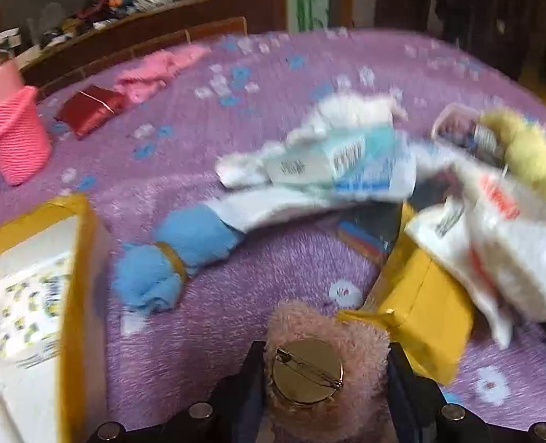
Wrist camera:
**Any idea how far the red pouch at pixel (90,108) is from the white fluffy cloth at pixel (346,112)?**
0.34 m.

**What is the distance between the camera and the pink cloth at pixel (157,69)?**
0.41 m.

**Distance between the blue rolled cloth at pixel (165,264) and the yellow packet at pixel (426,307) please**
0.13 m.

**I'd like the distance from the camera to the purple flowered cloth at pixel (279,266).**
0.18 m.

